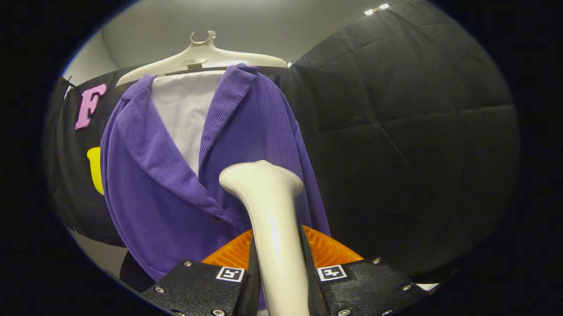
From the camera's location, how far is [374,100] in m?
0.474

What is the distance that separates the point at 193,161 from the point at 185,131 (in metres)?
0.048

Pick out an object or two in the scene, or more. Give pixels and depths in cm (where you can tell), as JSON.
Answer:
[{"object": "purple ribbed jacket", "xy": [251, 135], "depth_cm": 19.0}, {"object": "cream hanger", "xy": [201, 58]}, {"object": "cream garment steamer", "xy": [268, 205], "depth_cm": 12.6}]

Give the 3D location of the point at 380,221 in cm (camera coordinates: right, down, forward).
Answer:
(35.1, 26.1, 46.3)

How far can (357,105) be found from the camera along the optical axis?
0.546 metres

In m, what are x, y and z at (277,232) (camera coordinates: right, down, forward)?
(-0.003, 0.062, 0.109)

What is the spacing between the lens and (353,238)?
560mm

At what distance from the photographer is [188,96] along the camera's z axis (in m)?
0.187

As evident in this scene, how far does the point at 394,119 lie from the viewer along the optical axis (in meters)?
0.415

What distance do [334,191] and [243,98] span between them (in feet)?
1.989

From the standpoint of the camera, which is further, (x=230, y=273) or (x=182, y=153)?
(x=182, y=153)

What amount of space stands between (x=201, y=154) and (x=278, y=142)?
0.090m

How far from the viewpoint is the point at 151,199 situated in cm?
14.1

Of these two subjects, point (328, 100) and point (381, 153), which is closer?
point (381, 153)

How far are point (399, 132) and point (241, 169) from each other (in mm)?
484

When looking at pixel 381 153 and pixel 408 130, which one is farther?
pixel 381 153

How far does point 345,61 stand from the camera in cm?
55.5

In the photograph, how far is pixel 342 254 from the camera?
0.081 m
